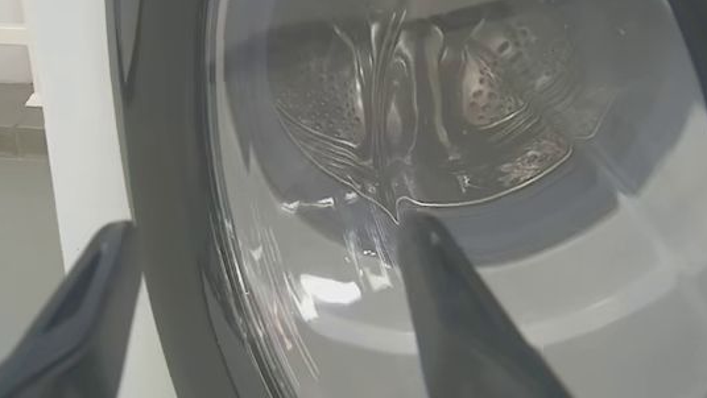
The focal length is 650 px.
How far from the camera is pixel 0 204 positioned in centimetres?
102.5

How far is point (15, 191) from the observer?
1.06 meters

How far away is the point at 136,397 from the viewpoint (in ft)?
1.81

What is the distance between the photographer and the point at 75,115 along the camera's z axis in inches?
16.87

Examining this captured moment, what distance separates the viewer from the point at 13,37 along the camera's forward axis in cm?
110.5
